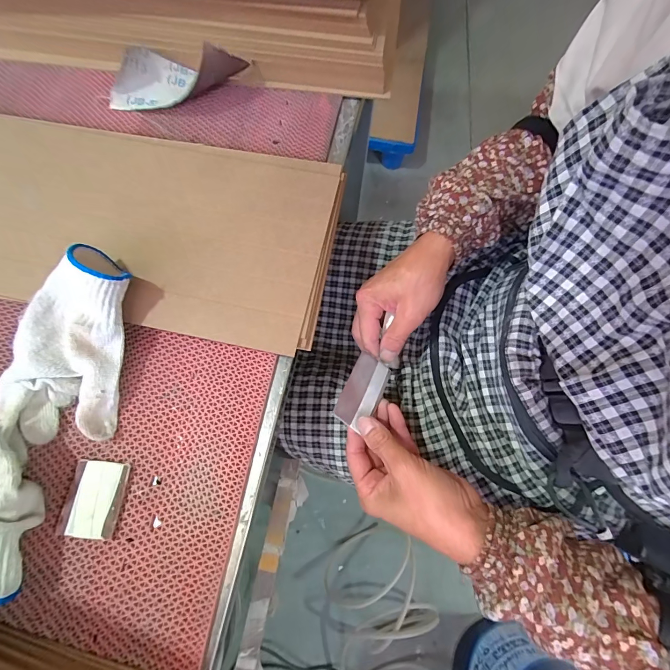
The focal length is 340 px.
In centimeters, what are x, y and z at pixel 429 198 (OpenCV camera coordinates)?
(9.5, -13.7, 34.2)

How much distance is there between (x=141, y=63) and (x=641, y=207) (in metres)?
0.513

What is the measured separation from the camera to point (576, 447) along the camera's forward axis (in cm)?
27.7

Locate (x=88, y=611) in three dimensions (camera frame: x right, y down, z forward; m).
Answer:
(-0.188, 0.211, 0.259)

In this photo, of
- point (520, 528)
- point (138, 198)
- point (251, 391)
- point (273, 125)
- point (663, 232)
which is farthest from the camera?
point (273, 125)

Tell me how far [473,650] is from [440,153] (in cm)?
142.2

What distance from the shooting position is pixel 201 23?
1.236 ft

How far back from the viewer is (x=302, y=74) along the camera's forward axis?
0.407m

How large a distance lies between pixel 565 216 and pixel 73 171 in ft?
1.516

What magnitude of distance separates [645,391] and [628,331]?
4.0 cm

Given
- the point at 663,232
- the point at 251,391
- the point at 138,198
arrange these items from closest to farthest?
the point at 663,232, the point at 251,391, the point at 138,198

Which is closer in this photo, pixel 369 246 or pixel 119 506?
pixel 119 506

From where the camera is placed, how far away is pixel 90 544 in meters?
0.273

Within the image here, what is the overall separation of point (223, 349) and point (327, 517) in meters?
0.776

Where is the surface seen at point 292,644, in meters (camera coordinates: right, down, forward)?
(-0.104, 0.764, 0.837)

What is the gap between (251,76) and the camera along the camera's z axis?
1.333 ft

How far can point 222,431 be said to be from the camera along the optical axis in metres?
0.302

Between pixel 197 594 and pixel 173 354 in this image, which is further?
pixel 173 354

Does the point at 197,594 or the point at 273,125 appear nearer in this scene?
the point at 197,594

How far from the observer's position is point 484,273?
0.420 m

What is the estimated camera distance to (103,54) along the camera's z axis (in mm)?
410

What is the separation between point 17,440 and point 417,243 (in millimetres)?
397

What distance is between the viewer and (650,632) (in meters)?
0.214
